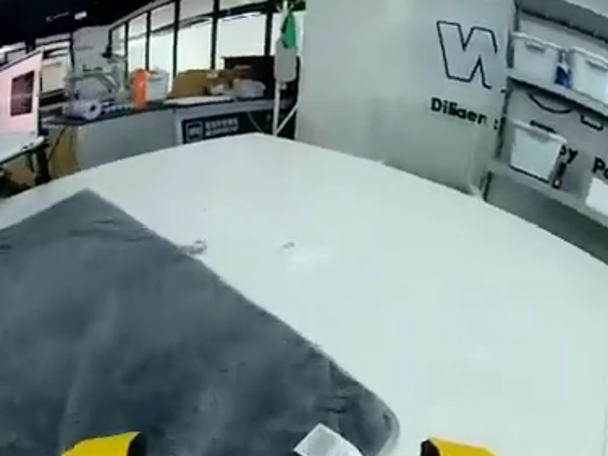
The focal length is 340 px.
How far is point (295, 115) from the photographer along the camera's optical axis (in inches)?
118.18

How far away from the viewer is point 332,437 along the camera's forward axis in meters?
0.209

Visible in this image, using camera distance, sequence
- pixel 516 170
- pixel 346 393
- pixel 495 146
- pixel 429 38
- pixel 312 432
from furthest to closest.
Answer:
pixel 429 38 > pixel 495 146 > pixel 516 170 > pixel 346 393 > pixel 312 432

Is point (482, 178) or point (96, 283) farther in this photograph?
point (482, 178)

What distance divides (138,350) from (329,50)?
289.2 centimetres

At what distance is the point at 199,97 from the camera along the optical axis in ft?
8.501

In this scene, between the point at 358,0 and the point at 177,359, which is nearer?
the point at 177,359

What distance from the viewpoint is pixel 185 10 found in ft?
13.793

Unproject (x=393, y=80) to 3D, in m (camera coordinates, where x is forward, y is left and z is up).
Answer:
(2.451, -0.709, 1.184)

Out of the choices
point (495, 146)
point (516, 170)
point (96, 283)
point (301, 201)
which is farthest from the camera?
point (495, 146)

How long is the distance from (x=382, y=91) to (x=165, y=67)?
12.858 feet

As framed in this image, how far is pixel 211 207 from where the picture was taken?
1.989 ft

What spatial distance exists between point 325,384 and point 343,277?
0.189 meters

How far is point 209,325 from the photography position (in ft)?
1.043

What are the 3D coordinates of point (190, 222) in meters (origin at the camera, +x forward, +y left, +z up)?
(0.547, 0.189, 0.012)

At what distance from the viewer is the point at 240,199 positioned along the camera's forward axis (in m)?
0.654

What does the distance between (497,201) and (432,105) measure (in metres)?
0.894

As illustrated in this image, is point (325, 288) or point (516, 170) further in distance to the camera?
point (516, 170)

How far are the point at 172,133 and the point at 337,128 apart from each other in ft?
4.436

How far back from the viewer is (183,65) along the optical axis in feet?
14.969

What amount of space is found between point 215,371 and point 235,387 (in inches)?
0.98

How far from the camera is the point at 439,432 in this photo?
9.24 inches

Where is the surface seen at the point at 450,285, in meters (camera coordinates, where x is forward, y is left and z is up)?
(0.446, -0.208, -0.075)
